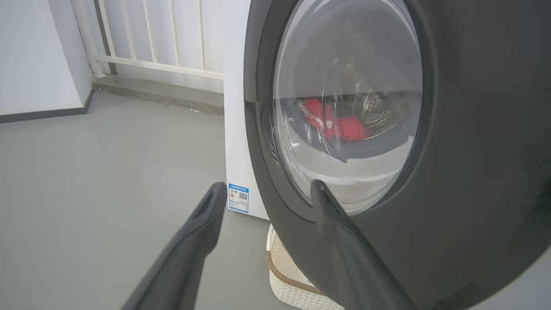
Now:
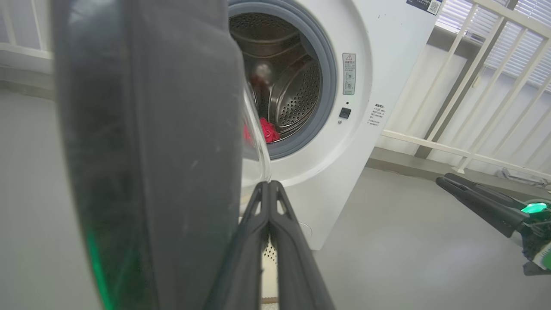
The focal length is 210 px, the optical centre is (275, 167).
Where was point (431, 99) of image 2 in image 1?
out of view
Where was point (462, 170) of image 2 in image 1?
out of view
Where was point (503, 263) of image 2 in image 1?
out of view
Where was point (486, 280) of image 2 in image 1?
out of view
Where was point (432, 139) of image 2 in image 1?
out of view
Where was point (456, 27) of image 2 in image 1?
out of view
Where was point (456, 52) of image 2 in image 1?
out of view
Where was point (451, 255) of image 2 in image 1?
out of view
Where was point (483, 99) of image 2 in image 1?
out of view
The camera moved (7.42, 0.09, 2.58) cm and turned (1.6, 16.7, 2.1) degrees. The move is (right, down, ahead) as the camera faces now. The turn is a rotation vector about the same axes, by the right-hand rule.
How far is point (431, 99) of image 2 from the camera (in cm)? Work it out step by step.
Match in image 1: out of view, so can't triangulate
Estimated depth ~ 142.6 cm
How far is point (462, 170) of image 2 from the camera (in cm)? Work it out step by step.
Match in image 1: out of view, so can't triangulate
Estimated depth ~ 148.7 cm
